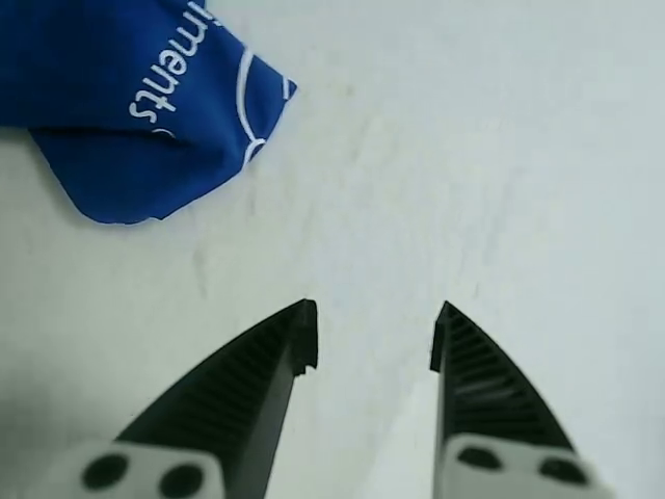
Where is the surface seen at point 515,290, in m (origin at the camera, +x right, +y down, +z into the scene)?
(0.106, 0.025, 0.288)

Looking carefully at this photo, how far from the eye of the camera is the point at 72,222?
24.3 cm

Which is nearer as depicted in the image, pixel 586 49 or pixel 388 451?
pixel 388 451

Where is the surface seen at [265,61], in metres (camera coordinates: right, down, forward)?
(-0.045, -0.107, 0.269)

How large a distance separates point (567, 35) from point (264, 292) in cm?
25.6

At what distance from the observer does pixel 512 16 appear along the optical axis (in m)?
0.301

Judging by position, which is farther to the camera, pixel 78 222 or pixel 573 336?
pixel 573 336

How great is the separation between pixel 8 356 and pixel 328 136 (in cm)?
20.2

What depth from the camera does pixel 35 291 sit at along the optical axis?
23.8cm

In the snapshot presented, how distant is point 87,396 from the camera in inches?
9.41

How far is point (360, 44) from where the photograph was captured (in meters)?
0.280

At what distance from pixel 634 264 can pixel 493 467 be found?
11.19 inches

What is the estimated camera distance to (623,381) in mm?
297

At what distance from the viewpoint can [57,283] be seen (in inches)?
9.45

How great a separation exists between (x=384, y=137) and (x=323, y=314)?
4.34 inches

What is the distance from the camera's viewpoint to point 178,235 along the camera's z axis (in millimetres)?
253

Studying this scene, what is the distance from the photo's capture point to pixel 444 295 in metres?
0.279

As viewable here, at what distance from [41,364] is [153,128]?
0.430 feet

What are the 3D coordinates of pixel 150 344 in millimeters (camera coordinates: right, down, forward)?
(-101, 50, 246)

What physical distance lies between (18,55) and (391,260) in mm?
212

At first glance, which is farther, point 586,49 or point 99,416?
point 586,49
